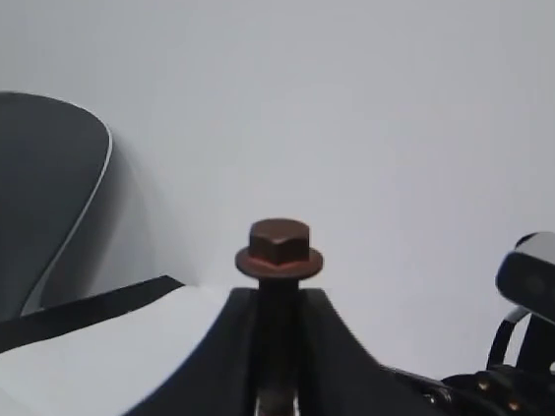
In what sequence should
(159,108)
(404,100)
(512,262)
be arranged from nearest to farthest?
(512,262), (404,100), (159,108)

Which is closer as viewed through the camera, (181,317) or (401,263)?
(401,263)

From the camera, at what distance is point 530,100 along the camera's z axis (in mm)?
586

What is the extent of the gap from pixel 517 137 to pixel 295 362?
0.578 m

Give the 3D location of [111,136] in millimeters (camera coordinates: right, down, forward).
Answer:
(-318, -138, 928)

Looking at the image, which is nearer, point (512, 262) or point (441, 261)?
point (512, 262)

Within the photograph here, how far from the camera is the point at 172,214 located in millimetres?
894

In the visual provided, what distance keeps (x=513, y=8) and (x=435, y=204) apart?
0.254m

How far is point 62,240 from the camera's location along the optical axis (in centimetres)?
85.8

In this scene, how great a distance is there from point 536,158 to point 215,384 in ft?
2.004

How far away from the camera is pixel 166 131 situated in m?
0.872

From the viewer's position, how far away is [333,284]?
0.743 metres

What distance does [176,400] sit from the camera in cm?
7.1

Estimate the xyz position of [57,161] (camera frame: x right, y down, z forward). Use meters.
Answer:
(-0.412, -0.087, 0.908)

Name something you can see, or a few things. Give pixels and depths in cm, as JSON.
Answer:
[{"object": "bolt", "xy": [278, 257], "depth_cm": 10.7}]

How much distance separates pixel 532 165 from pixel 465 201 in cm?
8.7

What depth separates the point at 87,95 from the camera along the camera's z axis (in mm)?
957

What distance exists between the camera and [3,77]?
3.517 feet
